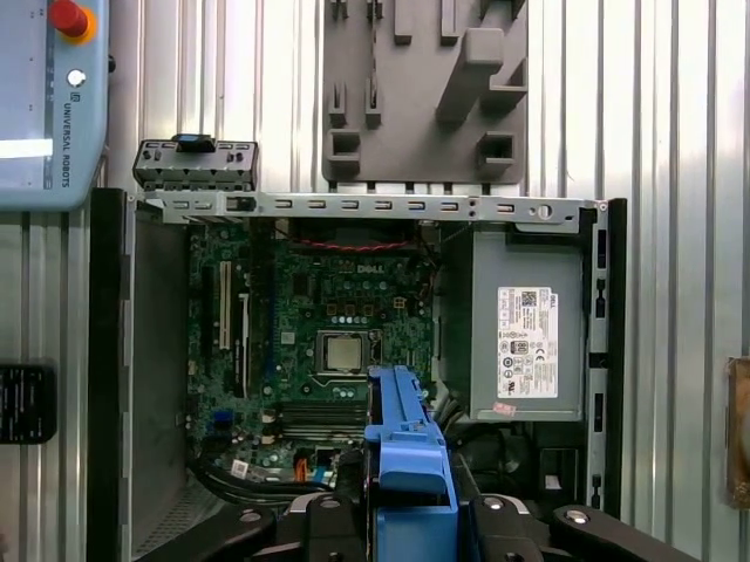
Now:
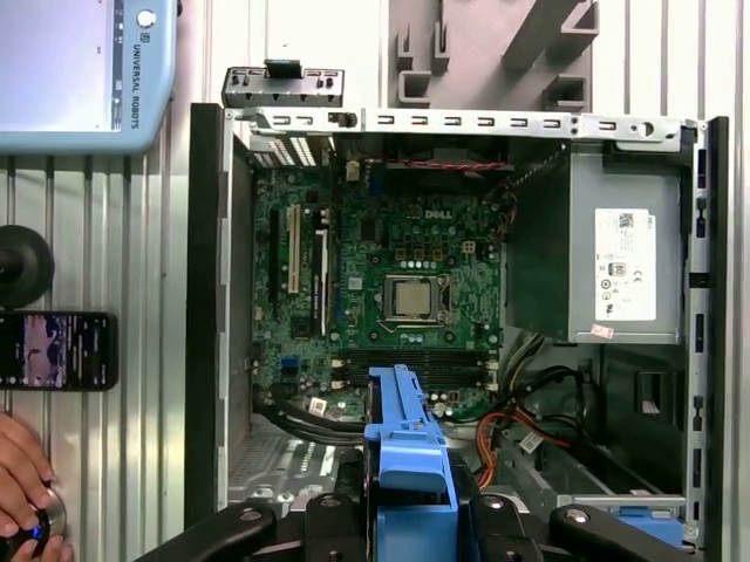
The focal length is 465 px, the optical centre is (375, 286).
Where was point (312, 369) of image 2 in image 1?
[245, 422]
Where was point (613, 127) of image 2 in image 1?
[511, 209]
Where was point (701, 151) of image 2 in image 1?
[601, 231]
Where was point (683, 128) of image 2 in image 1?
[582, 209]
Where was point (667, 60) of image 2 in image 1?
[602, 111]
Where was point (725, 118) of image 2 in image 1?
[624, 200]
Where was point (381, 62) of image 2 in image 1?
[317, 113]
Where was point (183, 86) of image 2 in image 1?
[117, 139]
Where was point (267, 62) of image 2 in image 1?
[177, 139]
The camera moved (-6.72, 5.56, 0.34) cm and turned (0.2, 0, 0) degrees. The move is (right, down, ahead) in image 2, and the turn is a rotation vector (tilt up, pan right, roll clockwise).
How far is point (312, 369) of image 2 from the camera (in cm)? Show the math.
In image 1: (245, 422)
Lens distortion: small
With the camera's turn undone = (245, 422) rotated by (-0.2, 0, 0) degrees = (245, 424)
Parallax in x = 245 − 312 = -67 px
Pixels from centre = 245 − 375 = -130 px
Depth = (focal length × move right − pixels from centre × move ahead) / parallax = (465 × (-6.72) − (-130) × 0.34) / (-67) = (-3124.8 − (-44.2)) / (-67) = -3080.6 / (-67) = 46.0 cm
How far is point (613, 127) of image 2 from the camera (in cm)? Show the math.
In image 1: (511, 209)
Lens distortion: small
With the camera's turn undone = (511, 209) rotated by (-0.2, 0, 0) degrees = (511, 211)
Parallax in x = 511 − 613 = -102 px
Pixels from centre = 511 − 375 = 136 px
Depth = (focal length × move right − pixels from centre × move ahead) / parallax = (465 × (-6.72) − 136 × 0.34) / (-102) = (-3124.8 − 46.24) / (-102) = -3171.04 / (-102) = 31.1 cm
